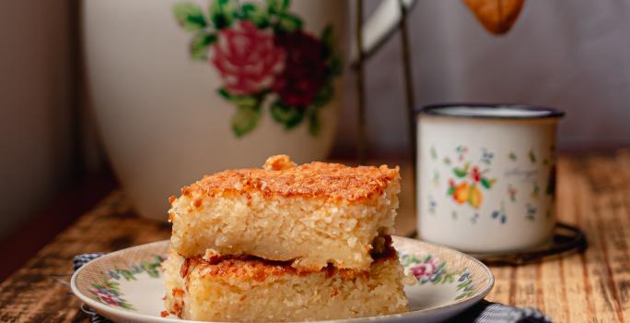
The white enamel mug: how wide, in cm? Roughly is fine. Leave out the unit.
7
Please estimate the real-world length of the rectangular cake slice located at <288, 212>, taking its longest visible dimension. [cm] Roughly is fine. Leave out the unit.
9
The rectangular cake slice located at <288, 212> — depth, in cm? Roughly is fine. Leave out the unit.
53
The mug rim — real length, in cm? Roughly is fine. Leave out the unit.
8
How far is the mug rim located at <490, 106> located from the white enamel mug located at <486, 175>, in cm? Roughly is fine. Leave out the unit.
6
